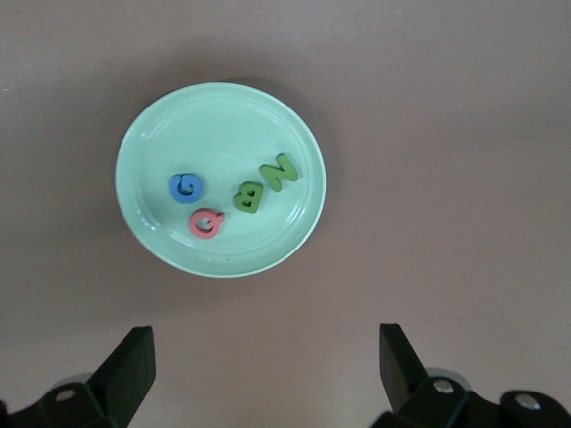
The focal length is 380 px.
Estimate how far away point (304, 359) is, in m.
0.480
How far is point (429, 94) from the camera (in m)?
0.373
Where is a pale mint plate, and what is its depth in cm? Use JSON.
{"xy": [214, 131], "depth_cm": 36.7}
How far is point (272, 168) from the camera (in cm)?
37.8
